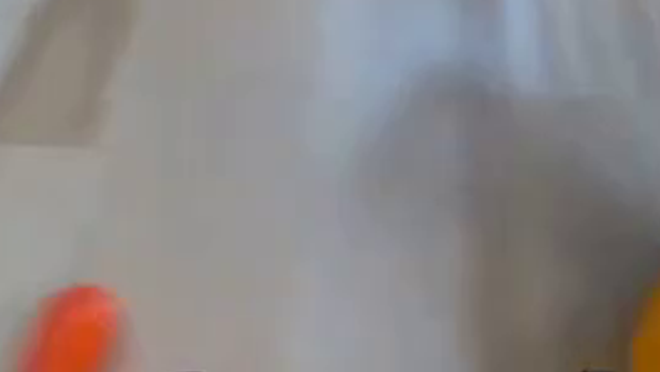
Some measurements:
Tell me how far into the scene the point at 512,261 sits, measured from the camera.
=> Approximately 16.1 centimeters.
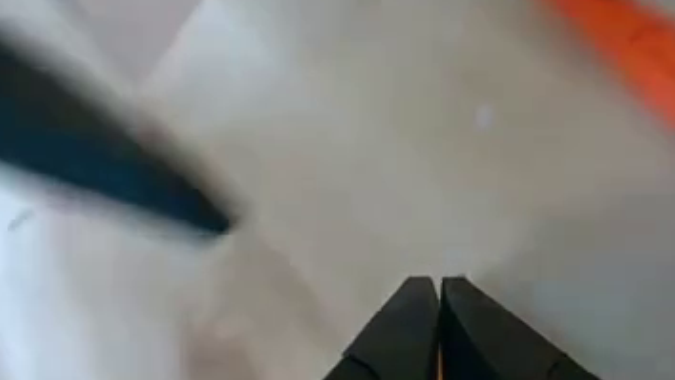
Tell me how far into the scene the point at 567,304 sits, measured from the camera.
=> Approximately 10.2 centimeters.
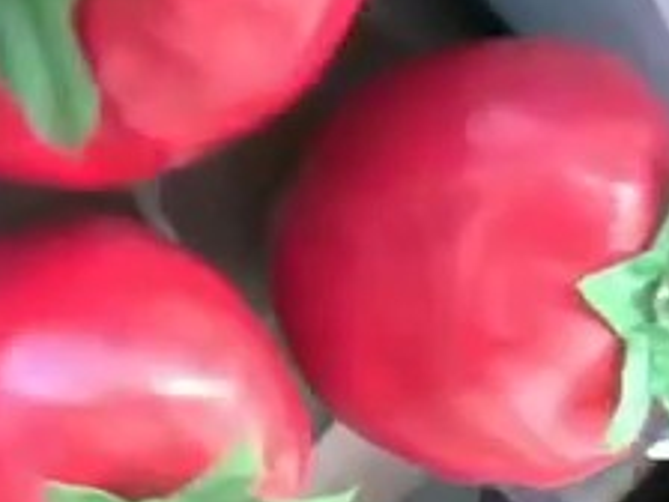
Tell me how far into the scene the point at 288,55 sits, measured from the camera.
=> Approximately 11.7 centimeters.
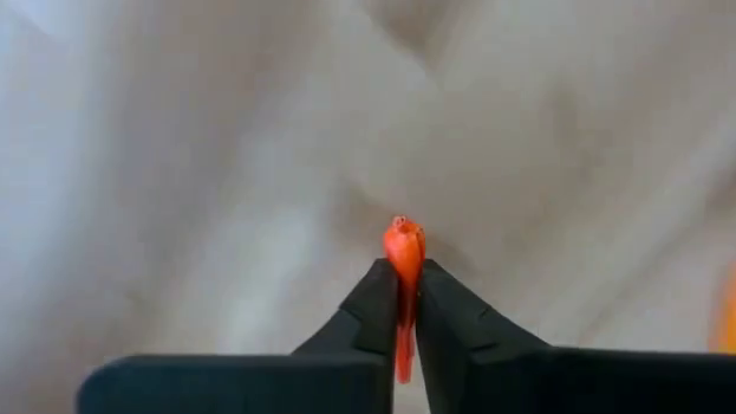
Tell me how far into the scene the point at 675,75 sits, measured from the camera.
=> Approximately 10.1 centimeters.
